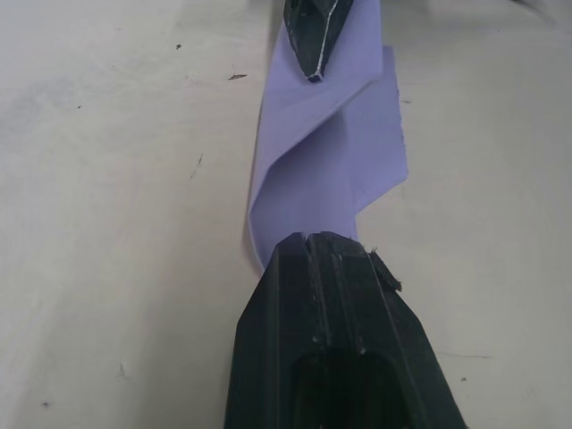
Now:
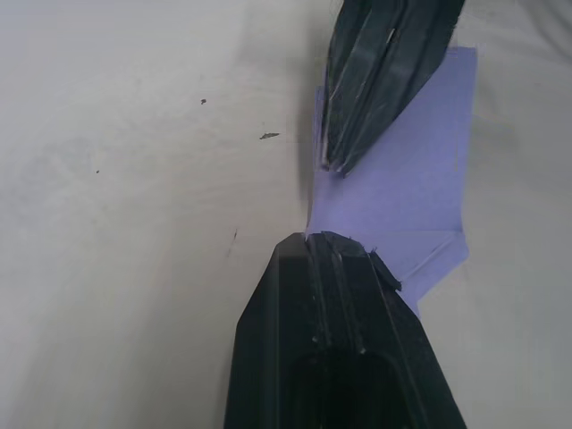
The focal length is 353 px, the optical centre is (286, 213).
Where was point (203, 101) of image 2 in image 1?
[178, 46]
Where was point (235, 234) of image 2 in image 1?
[201, 160]
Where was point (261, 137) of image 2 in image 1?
[230, 78]
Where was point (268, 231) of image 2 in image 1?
[230, 156]
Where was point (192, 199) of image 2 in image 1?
[165, 131]
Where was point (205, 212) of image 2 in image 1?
[175, 141]
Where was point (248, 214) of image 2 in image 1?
[214, 142]
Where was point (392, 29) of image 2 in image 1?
out of view
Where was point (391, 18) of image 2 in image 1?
out of view
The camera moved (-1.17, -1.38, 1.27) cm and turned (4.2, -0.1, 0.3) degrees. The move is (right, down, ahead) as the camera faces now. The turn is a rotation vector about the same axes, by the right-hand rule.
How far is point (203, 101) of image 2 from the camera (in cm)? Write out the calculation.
Same point in image 1: (178, 46)
Lens distortion: small
Without the rotation = (178, 46) rotated by (-4.2, 0.1, -0.3) degrees = (181, 77)
Disparity in y = 77 - 101 = -24 px
Pixels from centre = 77 - 213 = -136 px
Depth = (focal length × move down - pixels from centre × move ahead) / disparity = (353 × (-1.38) - (-136) × 1.27) / (-24) = (-487.14 - (-172.72)) / (-24) = -314.42 / (-24) = 13.1 cm
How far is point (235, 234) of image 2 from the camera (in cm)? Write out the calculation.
Same point in image 1: (201, 160)
Lens distortion: small
Without the rotation = (201, 160) rotated by (-4.2, 0.1, -0.3) degrees = (202, 187)
Disparity in y = 187 - 234 = -47 px
Pixels from centre = 187 - 213 = -26 px
Depth = (focal length × move down - pixels from centre × move ahead) / disparity = (353 × (-1.38) - (-26) × 1.27) / (-47) = (-487.14 - (-33.02)) / (-47) = -454.12 / (-47) = 9.7 cm
